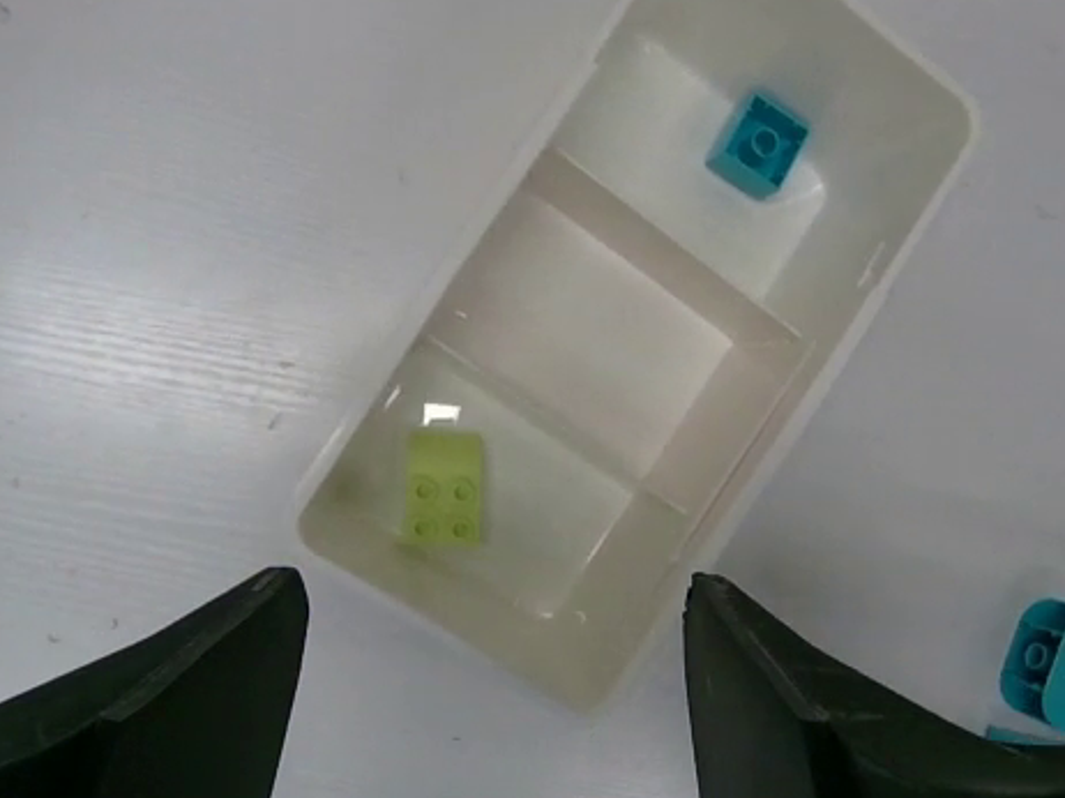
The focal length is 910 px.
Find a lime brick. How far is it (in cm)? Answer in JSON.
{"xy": [450, 490], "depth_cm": 38.6}
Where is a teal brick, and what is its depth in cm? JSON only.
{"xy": [764, 141], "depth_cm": 40.4}
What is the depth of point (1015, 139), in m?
0.442
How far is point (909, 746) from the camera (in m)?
0.077
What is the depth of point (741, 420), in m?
0.372
